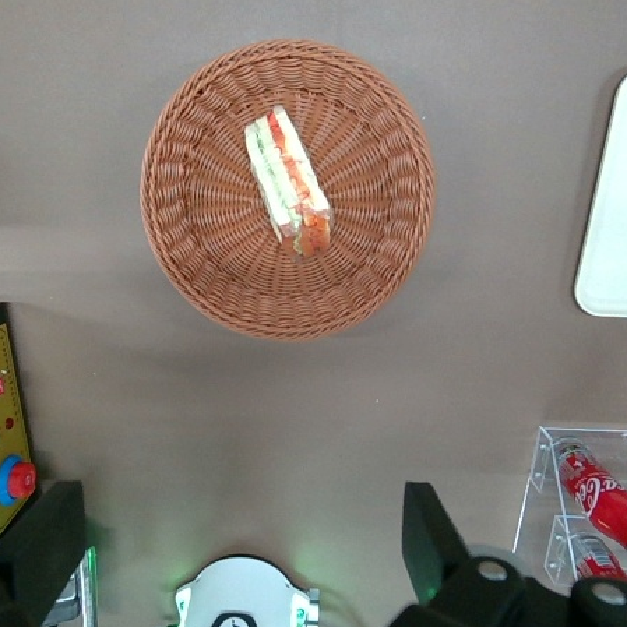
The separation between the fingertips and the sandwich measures 366 millimetres.
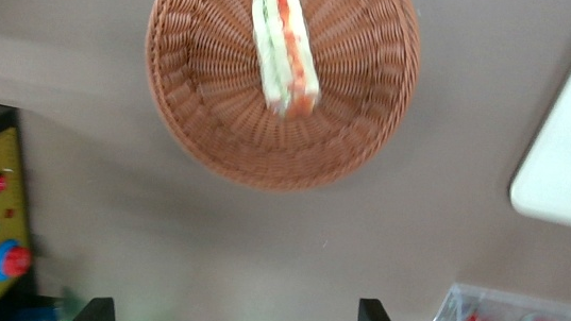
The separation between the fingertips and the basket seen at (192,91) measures 378 millimetres.
